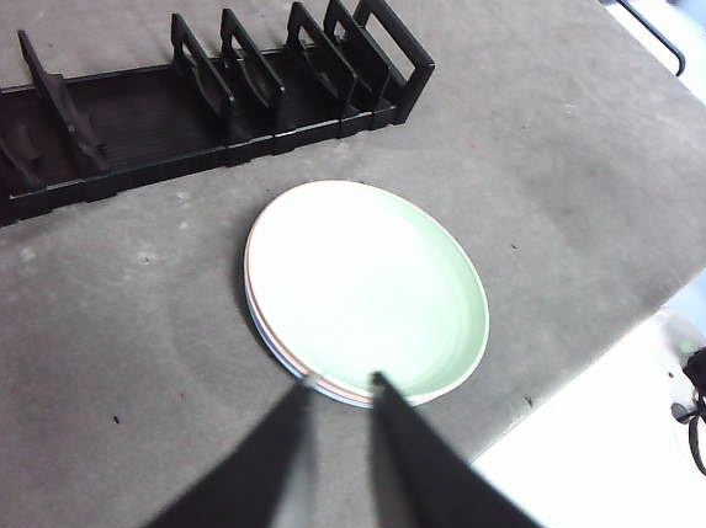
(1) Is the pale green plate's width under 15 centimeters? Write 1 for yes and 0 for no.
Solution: 0
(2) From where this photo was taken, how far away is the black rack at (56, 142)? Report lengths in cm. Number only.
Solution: 44.9
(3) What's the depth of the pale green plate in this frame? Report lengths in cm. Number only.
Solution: 47.3
